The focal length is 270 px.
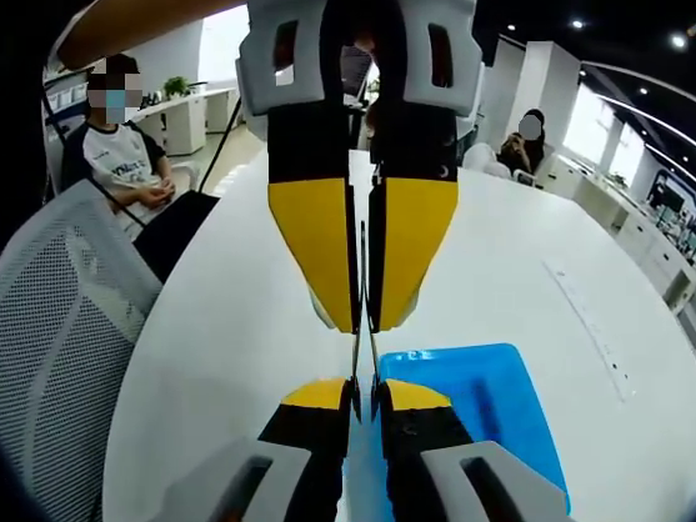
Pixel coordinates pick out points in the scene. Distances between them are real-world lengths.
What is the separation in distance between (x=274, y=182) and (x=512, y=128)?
183.03 inches

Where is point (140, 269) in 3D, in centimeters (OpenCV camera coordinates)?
(-23.6, 0.9, 23.2)

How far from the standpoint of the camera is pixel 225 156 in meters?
2.687

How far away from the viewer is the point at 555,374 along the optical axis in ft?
0.695

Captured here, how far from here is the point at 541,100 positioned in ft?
8.696

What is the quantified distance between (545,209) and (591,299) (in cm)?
38.7

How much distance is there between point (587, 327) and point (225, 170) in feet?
9.203

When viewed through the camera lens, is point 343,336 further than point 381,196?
Yes

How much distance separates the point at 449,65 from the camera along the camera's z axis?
62 millimetres

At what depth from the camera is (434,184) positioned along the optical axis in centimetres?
6.8

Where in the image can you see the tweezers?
(355,359)

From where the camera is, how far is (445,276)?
0.324 meters

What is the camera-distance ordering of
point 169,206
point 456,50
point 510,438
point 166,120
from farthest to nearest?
1. point 166,120
2. point 169,206
3. point 510,438
4. point 456,50

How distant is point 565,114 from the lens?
106.84 inches

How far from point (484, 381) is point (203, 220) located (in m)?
0.828

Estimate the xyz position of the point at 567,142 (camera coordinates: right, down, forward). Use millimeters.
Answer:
(3781, -2100, 3077)

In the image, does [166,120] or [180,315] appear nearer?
[180,315]

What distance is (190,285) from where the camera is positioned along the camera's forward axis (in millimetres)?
264
